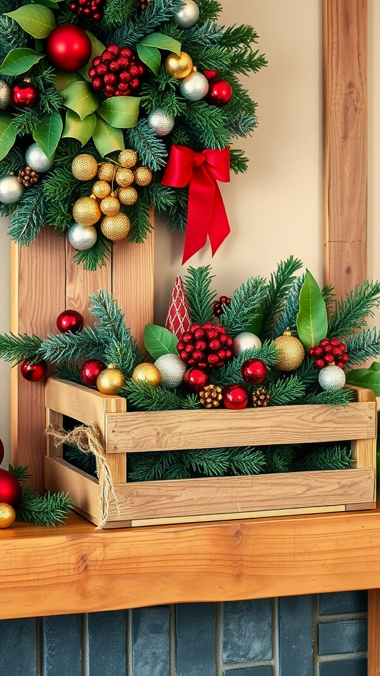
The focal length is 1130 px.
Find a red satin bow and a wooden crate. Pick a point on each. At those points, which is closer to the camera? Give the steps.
Red satin bow: pixel (200, 194), depth ≈ 171.8 cm
Wooden crate: pixel (212, 435), depth ≈ 152.7 cm
Compare the depths: 152.7 < 171.8
Answer: wooden crate
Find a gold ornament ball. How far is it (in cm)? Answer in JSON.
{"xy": [289, 352], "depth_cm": 161.4}
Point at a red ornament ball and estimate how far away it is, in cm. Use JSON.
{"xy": [68, 47], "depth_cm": 158.7}
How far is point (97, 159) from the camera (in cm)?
166.0
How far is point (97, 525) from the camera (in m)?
1.510
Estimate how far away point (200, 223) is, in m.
1.725
